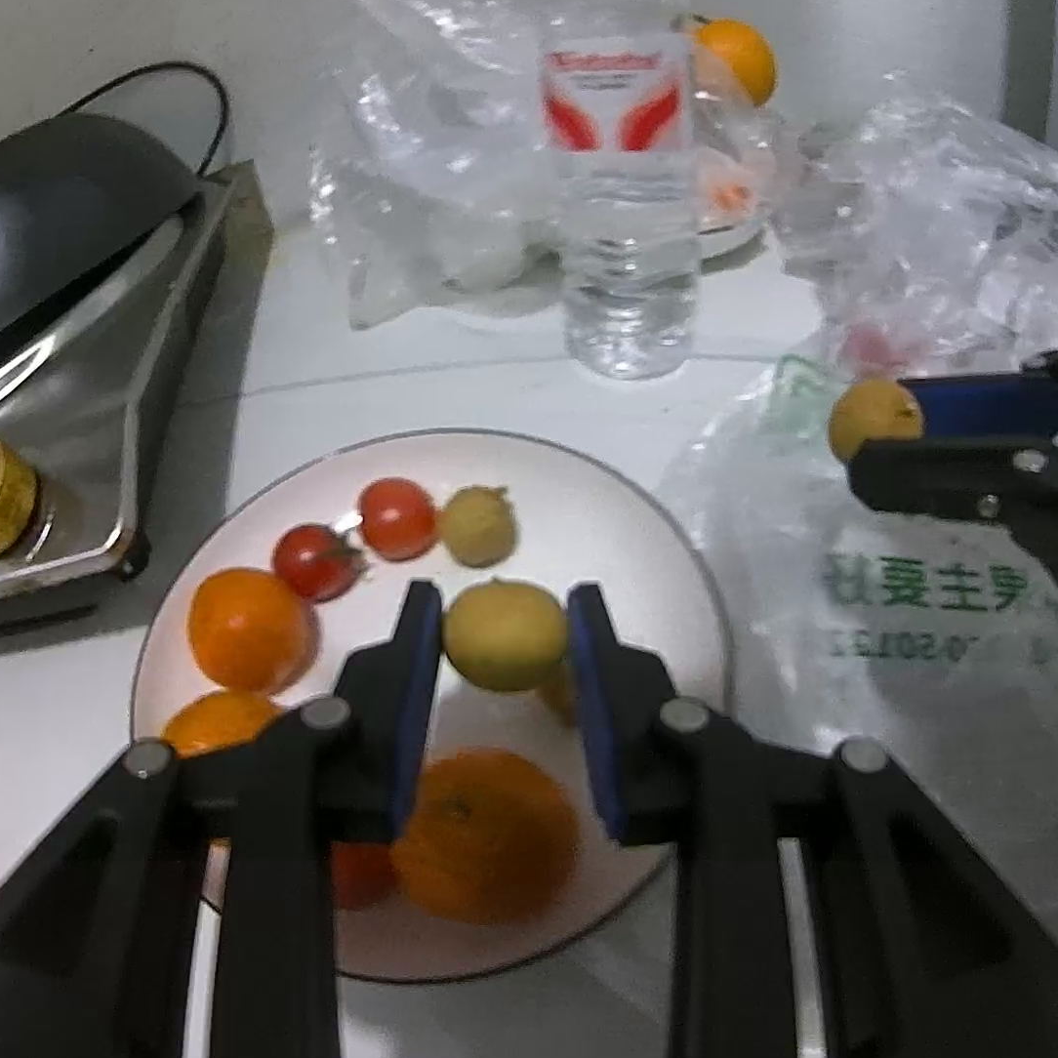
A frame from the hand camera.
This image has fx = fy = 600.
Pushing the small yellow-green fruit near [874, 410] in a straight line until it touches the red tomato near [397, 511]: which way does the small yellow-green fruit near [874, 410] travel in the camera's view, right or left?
Left.
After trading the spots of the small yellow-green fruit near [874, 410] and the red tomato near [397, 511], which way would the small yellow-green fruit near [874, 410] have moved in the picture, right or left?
Left.
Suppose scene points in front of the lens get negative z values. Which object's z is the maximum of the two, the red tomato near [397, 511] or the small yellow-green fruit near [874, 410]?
The small yellow-green fruit.
